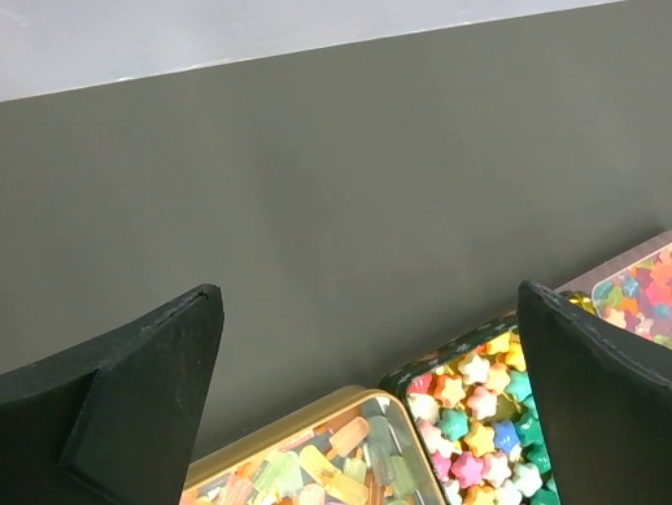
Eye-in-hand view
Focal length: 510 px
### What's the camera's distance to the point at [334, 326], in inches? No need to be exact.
The point at [334, 326] has a depth from the camera of 15in.

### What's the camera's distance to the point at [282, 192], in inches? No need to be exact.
The point at [282, 192] has a depth from the camera of 15in.

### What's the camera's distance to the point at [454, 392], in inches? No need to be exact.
The point at [454, 392] has a depth from the camera of 15in.

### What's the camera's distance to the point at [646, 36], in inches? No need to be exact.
The point at [646, 36] has a depth from the camera of 20in.

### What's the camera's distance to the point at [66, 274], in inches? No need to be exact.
The point at [66, 274] has a depth from the camera of 13in.

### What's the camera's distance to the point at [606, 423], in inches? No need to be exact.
The point at [606, 423] has a depth from the camera of 4in.

